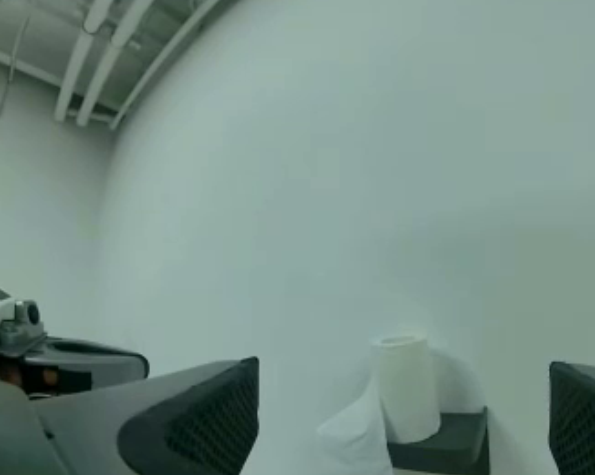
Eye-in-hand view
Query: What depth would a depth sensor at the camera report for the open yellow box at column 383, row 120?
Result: I can't find the open yellow box in this picture.
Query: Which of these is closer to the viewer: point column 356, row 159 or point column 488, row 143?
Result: Point column 488, row 143.
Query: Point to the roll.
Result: column 404, row 386
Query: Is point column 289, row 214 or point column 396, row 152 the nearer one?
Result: Point column 396, row 152.
